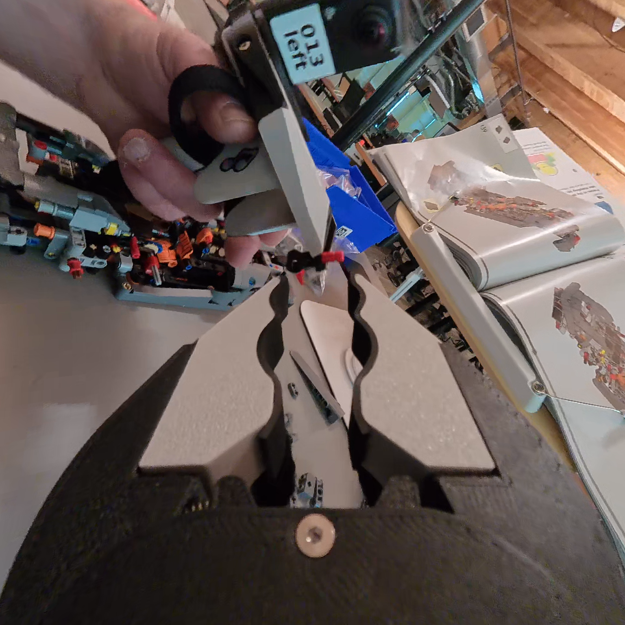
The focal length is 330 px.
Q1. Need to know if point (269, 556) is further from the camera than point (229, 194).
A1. Nope.

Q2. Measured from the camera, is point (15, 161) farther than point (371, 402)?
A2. Yep.

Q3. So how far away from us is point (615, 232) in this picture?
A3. Roughly 350 mm.

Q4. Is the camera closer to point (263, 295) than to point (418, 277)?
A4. Yep.

